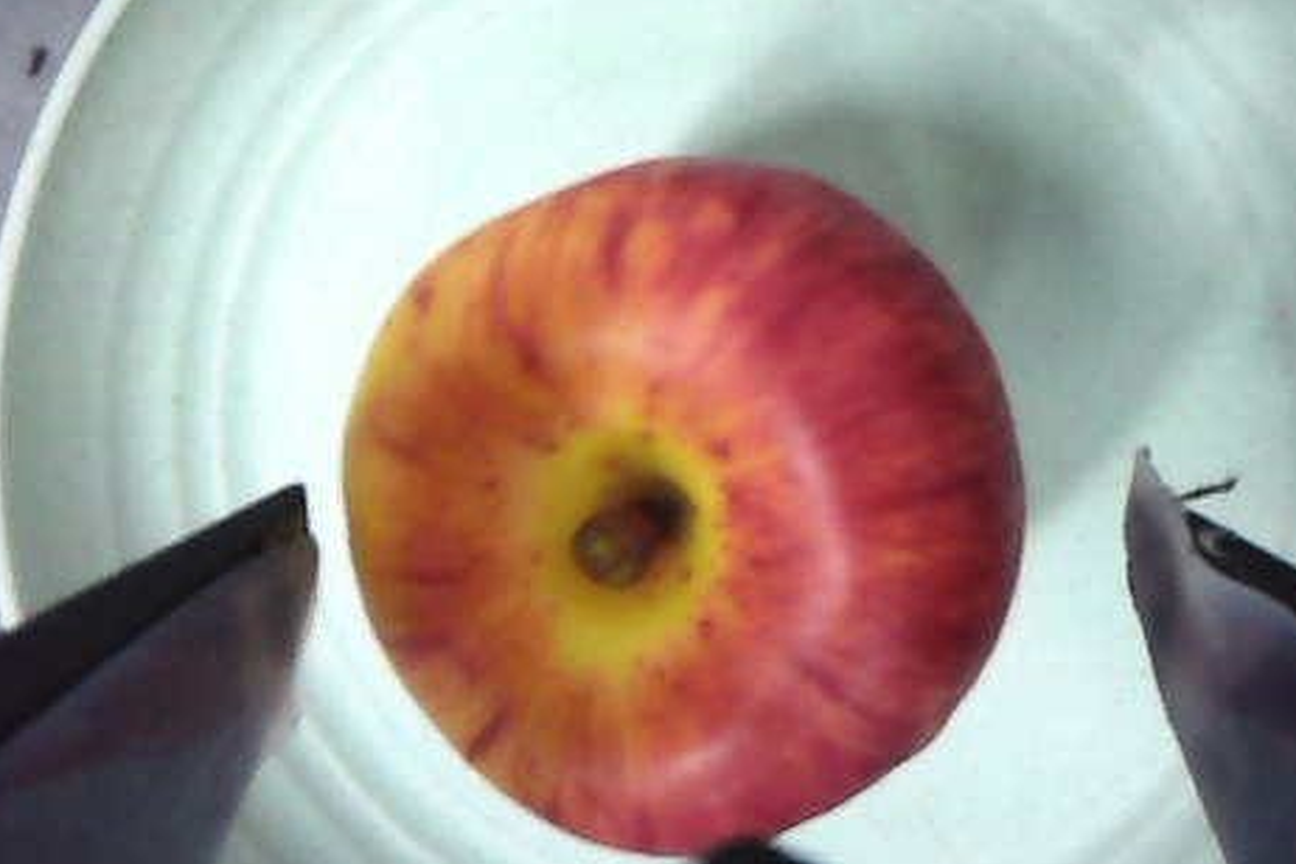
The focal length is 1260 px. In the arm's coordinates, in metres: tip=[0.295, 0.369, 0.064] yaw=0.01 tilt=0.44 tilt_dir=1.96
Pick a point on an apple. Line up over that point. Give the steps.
Apple: at (683, 506)
Where the gripper would land: (730, 520)
Offset right in the image ≈ -0.003 m
Offset up in the image ≈ 0.003 m
Image right, in the arm's axes = (cos(yaw), sin(yaw)) = (cos(0.01), sin(0.01)) = (1.000, 0.010)
Image up, in the arm's axes = (-sin(yaw), cos(yaw)) = (-0.010, 1.000)
Move = offset right × image right + offset up × image up = -0.003 × (1.000, 0.010) + 0.003 × (-0.010, 1.000) = (-0.003, 0.003) m
New position = tip + move = (0.295, 0.369) + (-0.003, 0.003) = (0.292, 0.372) m
Distance to move = √((-0.003)² + 0.003²) = 0.004 m
Lined up before the move (within 0.02 m)? 0.004 < 0.02, so yes
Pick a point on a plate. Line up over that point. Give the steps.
Plate: at (1157, 54)
Where the gripper would land: (730, 520)
Offset right in the image ≈ 0.051 m
Offset up in the image ≈ 0.058 m
Image right, in the arm's axes = (cos(yaw), sin(yaw)) = (cos(0.01), sin(0.01)) = (1.000, 0.010)
Image up, in the arm's axes = (-sin(yaw), cos(yaw)) = (-0.010, 1.000)
Move = offset right × image right + offset up × image up = 0.051 × (1.000, 0.010) + 0.058 × (-0.010, 1.000) = (0.050, 0.059) m
New position = tip + move = (0.295, 0.369) + (0.050, 0.059) = (0.345, 0.428) m
Distance to move = √(0.050² + 0.059²) = 0.077 m
Lined up before the move (within 0.02 m)? 0.077 ≥ 0.02, so no
